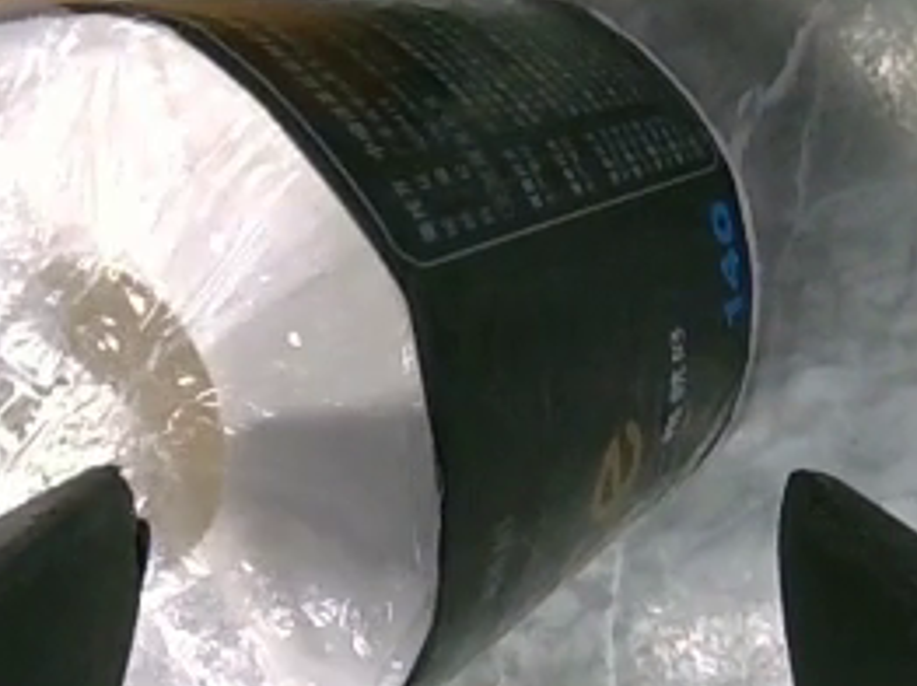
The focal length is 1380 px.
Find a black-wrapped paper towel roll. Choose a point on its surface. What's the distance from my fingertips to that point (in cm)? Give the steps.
Where the fingertips would meet: at (453, 510), depth ≈ 14.9 cm
Black-wrapped paper towel roll: at (386, 278), depth ≈ 14.1 cm
Forward = object depth − fingertip depth = 14.1 − 14.9 = -0.8 cm
Right of the fingertips ≈ -0.7 cm
Down from the fingertips ≈ -2.5 cm
Straight-line distance = √(forward² + right² + down²) = √((-0.8)² + (-0.7)² + (-2.5)²) = 2.7 cm
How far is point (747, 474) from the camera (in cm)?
23.8
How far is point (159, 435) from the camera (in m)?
0.161
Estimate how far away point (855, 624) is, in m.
0.118
